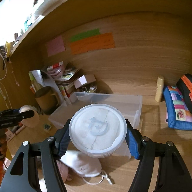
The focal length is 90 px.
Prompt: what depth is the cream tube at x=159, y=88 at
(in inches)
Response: Its depth is about 10.8 in.

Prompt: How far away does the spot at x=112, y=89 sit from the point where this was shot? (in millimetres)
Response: About 419 mm.

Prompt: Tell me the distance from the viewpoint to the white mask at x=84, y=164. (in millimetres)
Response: About 128 mm from the camera.

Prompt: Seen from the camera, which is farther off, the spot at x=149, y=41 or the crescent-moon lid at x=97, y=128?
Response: The spot at x=149, y=41 is further away.

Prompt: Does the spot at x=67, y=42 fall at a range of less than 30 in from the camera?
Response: yes

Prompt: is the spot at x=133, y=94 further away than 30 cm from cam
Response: yes

